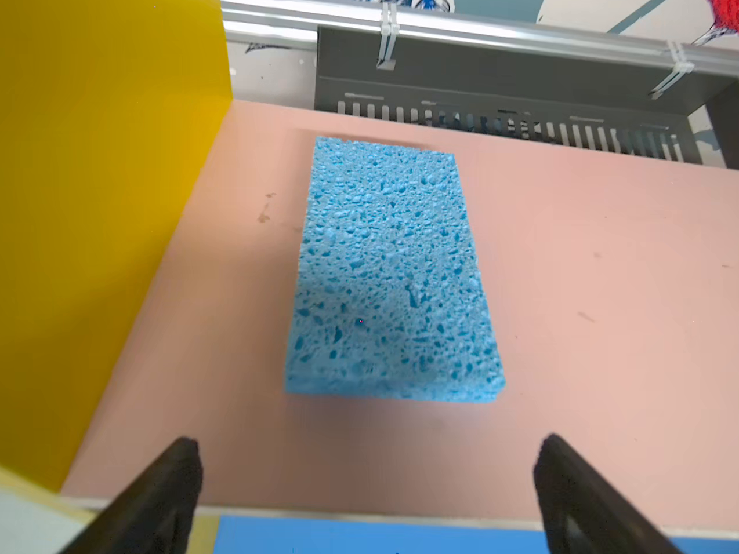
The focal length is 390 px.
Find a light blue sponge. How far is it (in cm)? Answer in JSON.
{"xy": [391, 276], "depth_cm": 15.4}
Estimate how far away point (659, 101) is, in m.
0.40
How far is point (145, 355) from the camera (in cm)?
13.7
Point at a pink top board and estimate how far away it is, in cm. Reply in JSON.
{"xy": [655, 282], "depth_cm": 19.5}
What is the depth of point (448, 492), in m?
0.12
